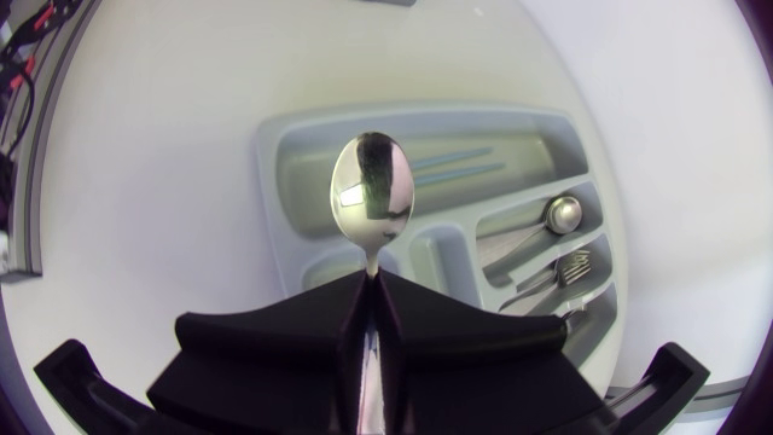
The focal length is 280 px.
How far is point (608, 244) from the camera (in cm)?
24.6
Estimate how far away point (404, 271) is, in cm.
16.0
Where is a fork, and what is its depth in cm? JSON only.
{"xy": [573, 265], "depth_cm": 26.5}
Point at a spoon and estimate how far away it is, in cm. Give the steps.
Location: (371, 185)
Endpoints: (332, 177), (406, 223)
Size in pixels = sqrt((406 - 332)^2 + (223 - 177)^2) = 87 px
Real size ≈ 3.2 cm
Depth = focal length * real size / size in pixels = 280 * 3.2 / 87 = 10.3 cm
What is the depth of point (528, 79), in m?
0.37
